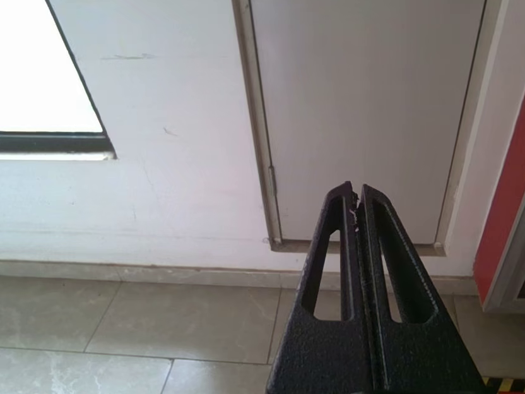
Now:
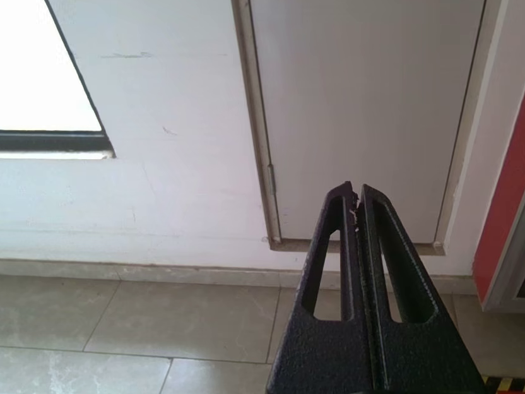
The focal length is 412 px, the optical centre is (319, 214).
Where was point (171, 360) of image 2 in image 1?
[172, 361]
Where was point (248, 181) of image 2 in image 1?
[249, 182]
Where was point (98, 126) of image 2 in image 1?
[99, 127]
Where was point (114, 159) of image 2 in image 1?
[115, 160]
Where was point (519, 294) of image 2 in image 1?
[520, 295]
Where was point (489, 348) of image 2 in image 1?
[490, 349]
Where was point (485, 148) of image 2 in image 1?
[486, 149]
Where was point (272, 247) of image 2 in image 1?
[272, 248]
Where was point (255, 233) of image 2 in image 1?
[256, 234]
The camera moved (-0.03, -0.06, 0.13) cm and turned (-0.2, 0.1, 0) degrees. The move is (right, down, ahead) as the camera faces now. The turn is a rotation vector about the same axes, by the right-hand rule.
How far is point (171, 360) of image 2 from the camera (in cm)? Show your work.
In image 1: (172, 361)
Lens distortion: small
With the camera's turn undone = (172, 361) rotated by (0.2, -0.1, 0) degrees = (171, 359)
Parallax in y = 359 − 360 = -1 px, too small to triangulate
Estimated depth ≈ 126.6 cm
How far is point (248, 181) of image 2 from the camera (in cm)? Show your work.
In image 1: (249, 182)
Lens distortion: small
With the camera's turn undone = (249, 182) rotated by (0.2, -0.1, 0) degrees = (248, 181)
Parallax in x = 248 − 248 = 0 px, too small to triangulate
Estimated depth ≈ 117.7 cm
